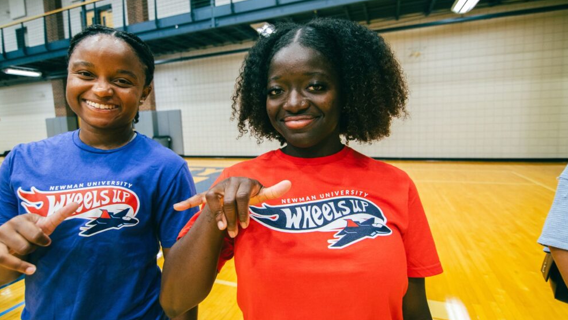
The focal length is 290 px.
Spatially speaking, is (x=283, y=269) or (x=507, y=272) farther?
(x=507, y=272)

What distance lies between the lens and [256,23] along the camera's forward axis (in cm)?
663

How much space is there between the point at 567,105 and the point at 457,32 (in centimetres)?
280

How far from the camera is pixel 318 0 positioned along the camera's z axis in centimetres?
581

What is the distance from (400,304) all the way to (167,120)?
32.1 ft

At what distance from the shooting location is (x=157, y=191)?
3.04 feet

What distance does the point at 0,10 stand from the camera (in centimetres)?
1094

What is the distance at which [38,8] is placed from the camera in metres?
10.2

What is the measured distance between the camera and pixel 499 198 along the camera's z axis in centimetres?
423

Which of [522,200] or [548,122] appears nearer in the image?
[522,200]

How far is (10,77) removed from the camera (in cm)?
1073

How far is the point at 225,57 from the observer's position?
8516mm

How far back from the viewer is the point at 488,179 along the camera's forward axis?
5300mm

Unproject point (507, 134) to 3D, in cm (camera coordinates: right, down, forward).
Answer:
(516, -58, 671)

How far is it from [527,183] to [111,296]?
6.23 meters

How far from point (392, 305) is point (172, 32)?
7901 mm

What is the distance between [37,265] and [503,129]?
831 cm

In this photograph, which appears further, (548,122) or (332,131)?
(548,122)

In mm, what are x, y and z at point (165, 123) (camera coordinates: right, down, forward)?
(-3946, -1207, 9461)

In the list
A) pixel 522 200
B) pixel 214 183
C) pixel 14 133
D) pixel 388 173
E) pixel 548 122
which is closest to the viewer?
pixel 214 183

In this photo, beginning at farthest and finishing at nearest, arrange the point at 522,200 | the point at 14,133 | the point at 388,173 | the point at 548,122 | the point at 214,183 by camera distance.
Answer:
the point at 14,133
the point at 548,122
the point at 522,200
the point at 388,173
the point at 214,183

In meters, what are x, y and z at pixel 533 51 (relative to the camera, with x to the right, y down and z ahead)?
(5.43, -2.36, 6.31)

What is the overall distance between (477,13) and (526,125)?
2767 mm
